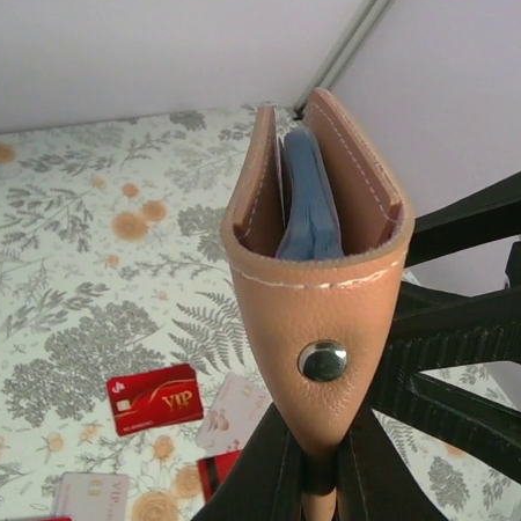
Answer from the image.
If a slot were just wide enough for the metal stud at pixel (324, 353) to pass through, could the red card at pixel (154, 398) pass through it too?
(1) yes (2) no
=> (2) no
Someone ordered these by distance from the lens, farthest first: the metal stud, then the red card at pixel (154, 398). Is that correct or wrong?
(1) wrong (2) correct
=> (1) wrong
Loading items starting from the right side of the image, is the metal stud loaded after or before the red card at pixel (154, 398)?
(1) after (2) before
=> (2) before
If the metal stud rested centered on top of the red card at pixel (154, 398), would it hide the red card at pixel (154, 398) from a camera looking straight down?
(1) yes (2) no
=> (2) no
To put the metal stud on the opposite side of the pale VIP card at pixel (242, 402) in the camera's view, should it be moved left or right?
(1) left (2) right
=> (1) left
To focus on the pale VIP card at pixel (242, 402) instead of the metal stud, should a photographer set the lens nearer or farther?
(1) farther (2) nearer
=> (1) farther
